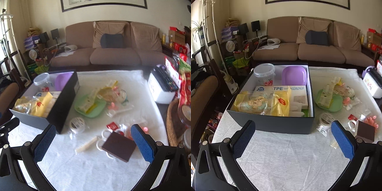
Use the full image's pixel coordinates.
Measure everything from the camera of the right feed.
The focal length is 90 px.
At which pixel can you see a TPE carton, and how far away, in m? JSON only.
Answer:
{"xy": [299, 92], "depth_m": 0.410}

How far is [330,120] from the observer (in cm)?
29.6

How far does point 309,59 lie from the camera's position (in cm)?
101.3

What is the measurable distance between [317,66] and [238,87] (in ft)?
3.755

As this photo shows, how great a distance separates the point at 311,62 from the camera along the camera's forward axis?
1.049m

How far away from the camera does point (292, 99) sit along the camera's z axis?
380 mm

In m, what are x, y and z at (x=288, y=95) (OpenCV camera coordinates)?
(0.006, 0.000, 0.318)

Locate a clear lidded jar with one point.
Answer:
[264, 73]

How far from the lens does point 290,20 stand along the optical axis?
3.725 feet

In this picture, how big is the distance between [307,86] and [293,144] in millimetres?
260

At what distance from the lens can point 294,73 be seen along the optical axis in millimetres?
473

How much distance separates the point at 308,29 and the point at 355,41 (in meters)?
0.894

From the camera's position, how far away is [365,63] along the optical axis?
88.6 centimetres

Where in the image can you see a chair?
[195, 102]

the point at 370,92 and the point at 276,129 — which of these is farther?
the point at 370,92

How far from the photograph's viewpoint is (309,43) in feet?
3.786

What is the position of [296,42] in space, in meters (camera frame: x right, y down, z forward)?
(0.152, -0.858, 1.300)

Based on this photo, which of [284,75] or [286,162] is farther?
[284,75]

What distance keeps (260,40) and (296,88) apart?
1269 millimetres

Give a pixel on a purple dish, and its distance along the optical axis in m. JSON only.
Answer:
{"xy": [294, 75], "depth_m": 0.474}

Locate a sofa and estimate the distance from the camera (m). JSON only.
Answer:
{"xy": [308, 50], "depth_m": 1.011}

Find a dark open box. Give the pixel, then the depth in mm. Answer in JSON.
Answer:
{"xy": [278, 124], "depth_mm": 262}

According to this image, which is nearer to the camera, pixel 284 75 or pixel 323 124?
pixel 323 124
